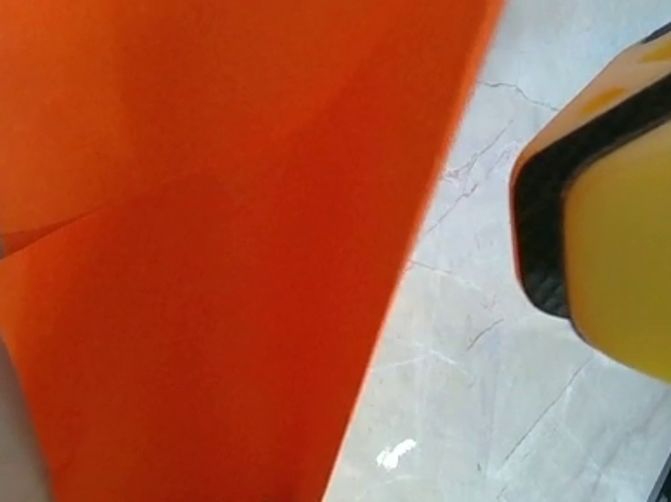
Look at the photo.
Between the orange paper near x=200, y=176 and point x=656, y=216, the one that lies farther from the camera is the orange paper near x=200, y=176.
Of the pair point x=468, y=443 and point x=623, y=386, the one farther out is point x=623, y=386.
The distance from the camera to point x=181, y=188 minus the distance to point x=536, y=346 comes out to -105 millimeters.
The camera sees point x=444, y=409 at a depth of 154 millimeters.
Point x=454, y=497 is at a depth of 160 millimeters.
